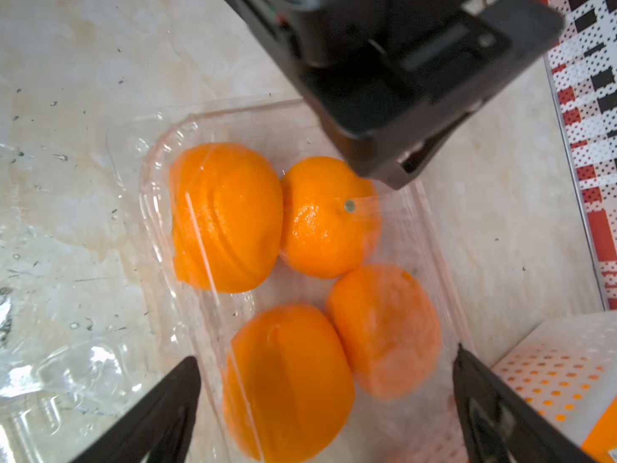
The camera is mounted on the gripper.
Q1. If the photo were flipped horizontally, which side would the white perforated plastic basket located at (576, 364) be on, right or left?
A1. left

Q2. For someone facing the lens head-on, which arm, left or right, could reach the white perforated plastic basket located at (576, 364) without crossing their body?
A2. left

